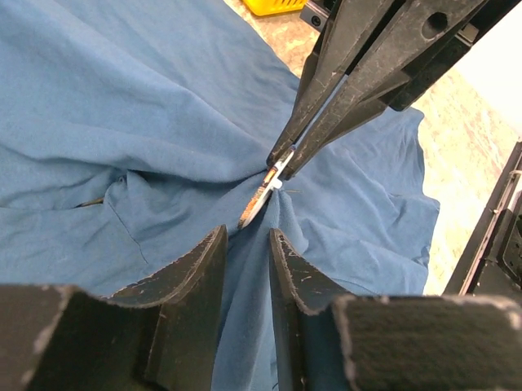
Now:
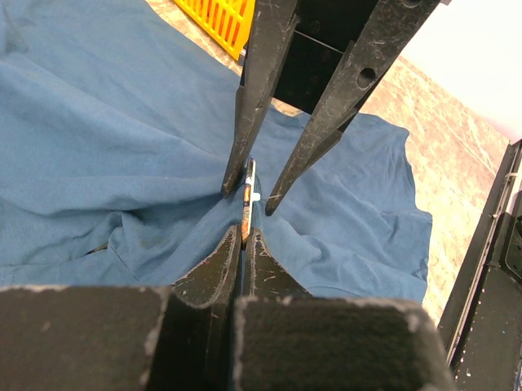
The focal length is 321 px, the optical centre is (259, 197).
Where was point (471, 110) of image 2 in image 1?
[485, 101]
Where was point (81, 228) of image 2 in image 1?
[71, 177]
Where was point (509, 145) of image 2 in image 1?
[517, 142]
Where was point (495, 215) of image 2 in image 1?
[496, 210]
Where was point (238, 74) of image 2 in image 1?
[254, 28]
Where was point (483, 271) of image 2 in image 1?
[479, 265]
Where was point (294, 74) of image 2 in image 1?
moved
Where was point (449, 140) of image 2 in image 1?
[461, 129]
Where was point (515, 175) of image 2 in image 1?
[519, 173]
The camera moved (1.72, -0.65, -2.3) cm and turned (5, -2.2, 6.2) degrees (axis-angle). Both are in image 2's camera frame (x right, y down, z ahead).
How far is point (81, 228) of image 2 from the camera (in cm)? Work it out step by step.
In image 1: (71, 177)
Lens distortion: small
Corrected for the turn = (71, 177) rotated by (-5, 2.2, -6.2) degrees = (87, 224)
Disparity in x = 87 − 81 = 6 px, too small to triangulate
Depth ≈ 26.3 cm
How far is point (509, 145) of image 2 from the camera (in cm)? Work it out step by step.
In image 1: (517, 142)
Lens distortion: small
Corrected for the turn = (517, 142) rotated by (-5, 2.2, -6.2) degrees = (528, 141)
Disparity in x = 528 − 509 = 19 px
Pixels from centre = 528 − 259 = 269 px
Depth = (focal length × move right − pixels from centre × move ahead) / disparity = (321 × 1.72 − 269 × (-2.3)) / 19 = (552.12 − (-618.7)) / 19 = 1170.82 / 19 = 61.6 cm
